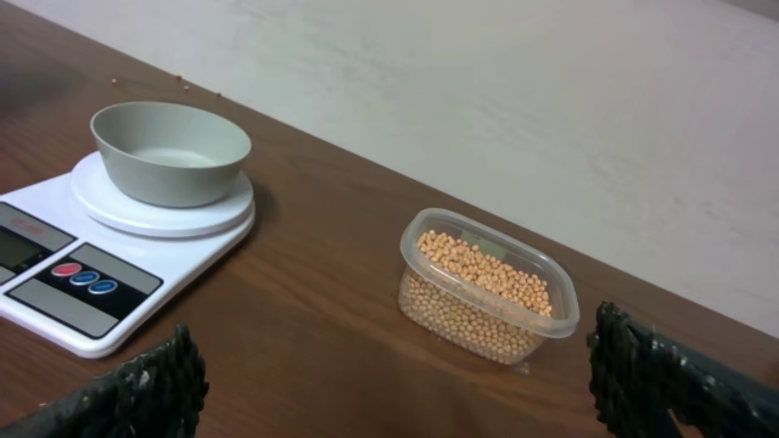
Q1. Which way should a virtual pan shift the view, left or right, so that the bowl near 174,150 drifts toward the centre? Answer in JSON.
A1. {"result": "left"}

Q2. Would turning the camera to the right make the bowl near 174,150 drift toward the edge of the frame? Answer in JSON.
A2. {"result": "yes"}

